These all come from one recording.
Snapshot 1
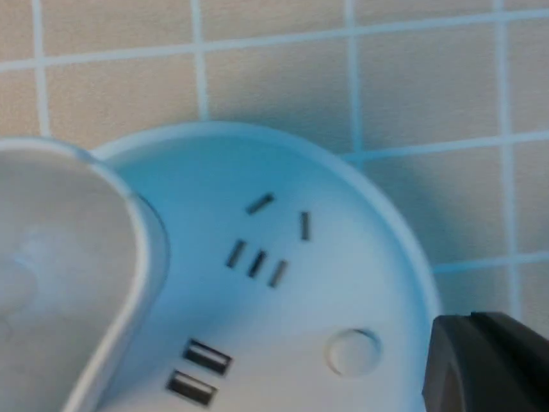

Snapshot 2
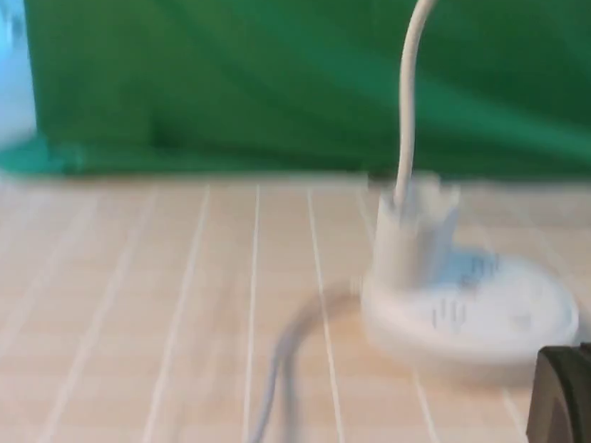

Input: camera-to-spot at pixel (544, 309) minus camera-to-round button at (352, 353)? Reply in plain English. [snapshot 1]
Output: The spot at pixel (544, 309) is 1.5 inches farther back.
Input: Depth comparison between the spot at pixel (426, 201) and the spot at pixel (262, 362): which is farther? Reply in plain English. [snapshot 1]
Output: The spot at pixel (426, 201) is the more distant one.
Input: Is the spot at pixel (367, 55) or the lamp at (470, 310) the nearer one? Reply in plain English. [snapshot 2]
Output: Should be the lamp at (470, 310).
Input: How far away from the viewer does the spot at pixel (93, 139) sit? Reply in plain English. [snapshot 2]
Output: Roughly 25.5 inches.
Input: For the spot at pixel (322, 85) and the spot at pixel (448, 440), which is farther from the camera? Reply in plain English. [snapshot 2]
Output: The spot at pixel (322, 85) sits farther back.
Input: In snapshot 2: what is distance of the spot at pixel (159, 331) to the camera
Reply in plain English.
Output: Depth: 15.0 inches.
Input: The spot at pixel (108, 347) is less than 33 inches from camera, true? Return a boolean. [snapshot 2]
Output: True
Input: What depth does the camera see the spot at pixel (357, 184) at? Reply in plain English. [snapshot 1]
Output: The depth is 6.1 inches.
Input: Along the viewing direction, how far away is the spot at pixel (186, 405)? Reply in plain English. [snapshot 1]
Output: Roughly 5.8 inches.
